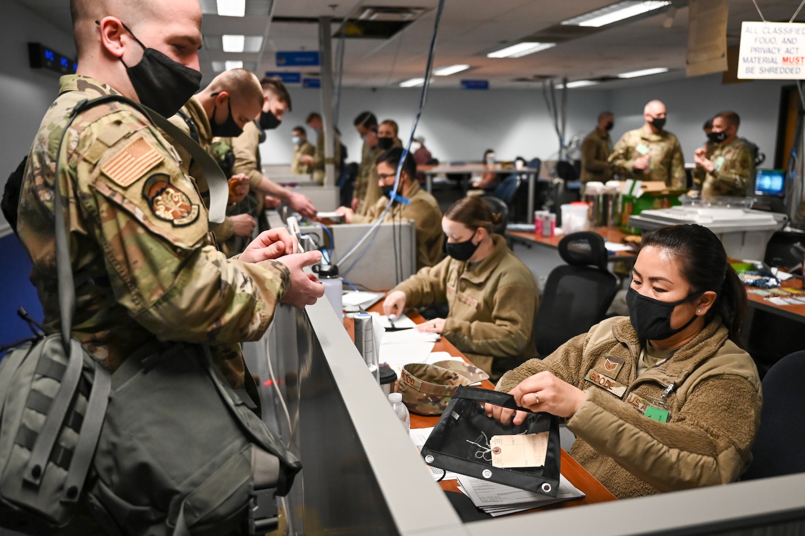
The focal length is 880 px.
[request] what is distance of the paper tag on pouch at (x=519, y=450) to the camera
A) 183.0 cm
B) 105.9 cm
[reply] A) 183.0 cm
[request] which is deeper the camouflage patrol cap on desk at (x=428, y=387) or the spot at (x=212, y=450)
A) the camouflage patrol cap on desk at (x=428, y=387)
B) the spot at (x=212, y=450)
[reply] A) the camouflage patrol cap on desk at (x=428, y=387)
